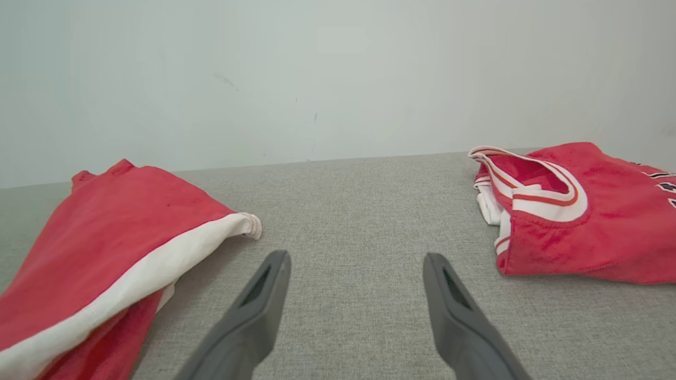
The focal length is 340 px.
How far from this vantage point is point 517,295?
203mm

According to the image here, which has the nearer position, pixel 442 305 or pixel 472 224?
pixel 442 305

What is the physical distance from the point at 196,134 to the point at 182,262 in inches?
20.70

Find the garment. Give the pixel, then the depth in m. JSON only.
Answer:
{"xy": [91, 269], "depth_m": 0.214}

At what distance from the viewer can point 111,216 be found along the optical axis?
0.247 meters

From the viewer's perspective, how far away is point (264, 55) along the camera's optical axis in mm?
609

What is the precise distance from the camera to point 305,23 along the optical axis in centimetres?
58.0

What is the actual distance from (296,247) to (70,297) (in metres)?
0.138

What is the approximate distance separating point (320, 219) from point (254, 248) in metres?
0.061

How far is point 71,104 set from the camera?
26.49 inches

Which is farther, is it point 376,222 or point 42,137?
point 42,137

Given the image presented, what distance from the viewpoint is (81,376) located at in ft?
0.540

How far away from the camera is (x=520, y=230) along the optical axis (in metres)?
0.197

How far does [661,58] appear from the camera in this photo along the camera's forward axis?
0.570 meters

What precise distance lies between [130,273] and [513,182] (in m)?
0.278

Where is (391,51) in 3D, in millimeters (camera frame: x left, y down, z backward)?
(-93, -236, -593)

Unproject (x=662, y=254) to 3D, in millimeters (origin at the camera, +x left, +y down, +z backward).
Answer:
(-203, 40, -193)

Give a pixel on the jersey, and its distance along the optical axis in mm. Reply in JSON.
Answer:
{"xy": [610, 214], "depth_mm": 223}

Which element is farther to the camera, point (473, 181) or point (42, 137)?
point (42, 137)
